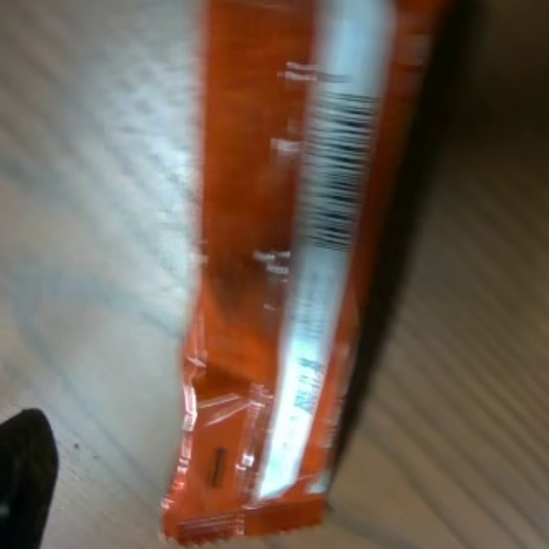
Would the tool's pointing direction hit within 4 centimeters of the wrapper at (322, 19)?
no

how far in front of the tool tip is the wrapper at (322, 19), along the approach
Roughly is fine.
Approximately 0.03 meters.

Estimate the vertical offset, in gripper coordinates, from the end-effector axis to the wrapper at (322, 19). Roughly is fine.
0.07 meters up.

